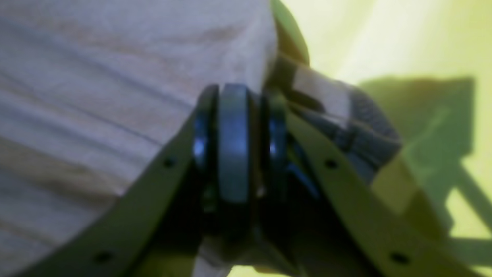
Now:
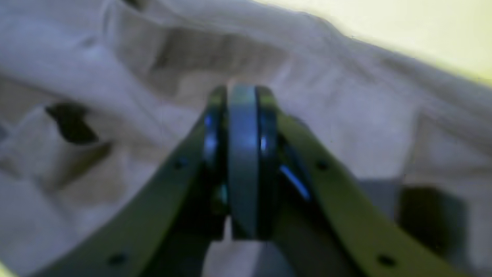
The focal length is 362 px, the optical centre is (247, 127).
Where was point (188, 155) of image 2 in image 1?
on the gripper
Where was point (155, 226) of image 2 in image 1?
on the gripper
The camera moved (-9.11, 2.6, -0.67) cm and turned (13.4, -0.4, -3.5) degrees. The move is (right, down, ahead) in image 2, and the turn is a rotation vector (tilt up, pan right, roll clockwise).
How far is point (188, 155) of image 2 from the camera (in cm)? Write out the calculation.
Match in image 1: it moves with the camera, so can't triangulate
Estimated depth ≈ 8.8 cm
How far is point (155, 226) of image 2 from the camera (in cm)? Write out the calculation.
Match in image 1: it moves with the camera, so can't triangulate
Estimated depth ≈ 6.6 cm
